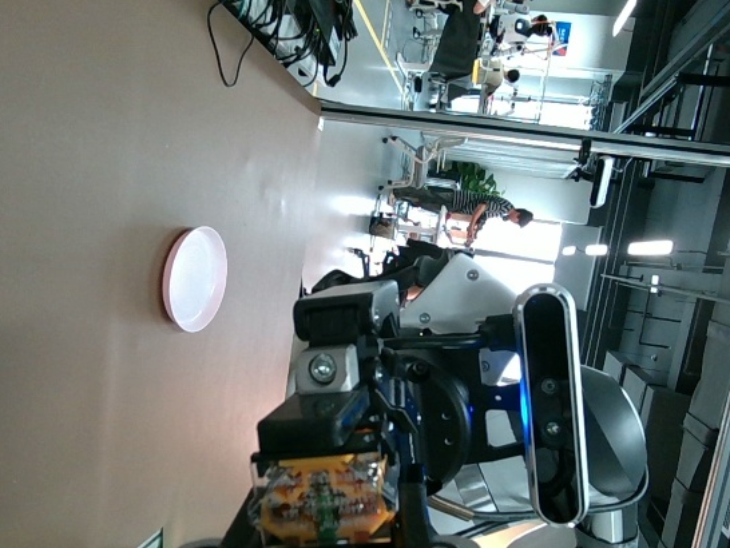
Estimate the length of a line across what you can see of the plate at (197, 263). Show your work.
True size: about 18.4 cm
Edge pixels: (184, 329), (205, 226)
Apparent size = sqrt((205 - 184)^2 + (329 - 226)^2) = 105 px
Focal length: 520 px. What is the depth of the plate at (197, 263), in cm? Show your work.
Distance from the camera = focal length * true size / apparent size = 520 * 18.4 / 105 = 91.1 cm
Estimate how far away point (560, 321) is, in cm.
24.3
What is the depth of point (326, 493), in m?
0.131
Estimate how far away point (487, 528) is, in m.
0.303
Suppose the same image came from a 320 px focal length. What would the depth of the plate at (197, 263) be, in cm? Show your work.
Distance from the camera = focal length * true size / apparent size = 320 * 18.4 / 105 = 56.1 cm
